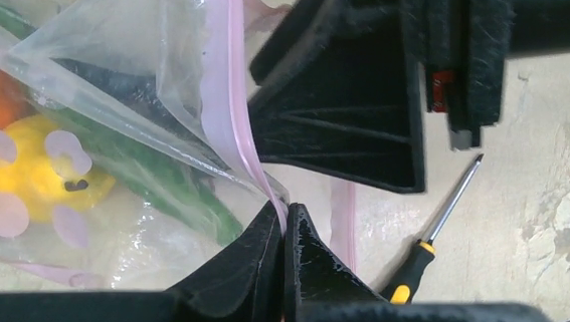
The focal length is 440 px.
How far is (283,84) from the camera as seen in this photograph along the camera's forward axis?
0.482 feet

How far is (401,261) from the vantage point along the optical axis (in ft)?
1.271

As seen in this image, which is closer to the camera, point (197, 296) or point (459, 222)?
point (197, 296)

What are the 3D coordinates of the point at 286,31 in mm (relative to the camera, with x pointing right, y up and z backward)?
(1, 56, -185)

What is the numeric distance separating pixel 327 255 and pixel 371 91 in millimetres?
62

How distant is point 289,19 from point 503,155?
0.304 m

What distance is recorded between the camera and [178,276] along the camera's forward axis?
347 millimetres

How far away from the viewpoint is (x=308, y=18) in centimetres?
17.4

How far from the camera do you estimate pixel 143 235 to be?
0.331 meters

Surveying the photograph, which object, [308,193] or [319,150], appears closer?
[319,150]

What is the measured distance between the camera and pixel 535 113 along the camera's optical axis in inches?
15.90

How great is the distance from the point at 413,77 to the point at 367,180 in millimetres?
44

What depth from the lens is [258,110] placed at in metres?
0.157

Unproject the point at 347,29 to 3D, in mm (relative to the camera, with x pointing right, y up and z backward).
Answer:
(18, 38, -122)

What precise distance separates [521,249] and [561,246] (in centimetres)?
4.9

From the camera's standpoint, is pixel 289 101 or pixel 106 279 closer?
pixel 289 101

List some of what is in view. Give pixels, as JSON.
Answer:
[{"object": "zip-top bag", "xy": [109, 46]}, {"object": "zipper", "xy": [224, 84]}, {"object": "food", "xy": [38, 176]}]

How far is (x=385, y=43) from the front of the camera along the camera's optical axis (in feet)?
0.407
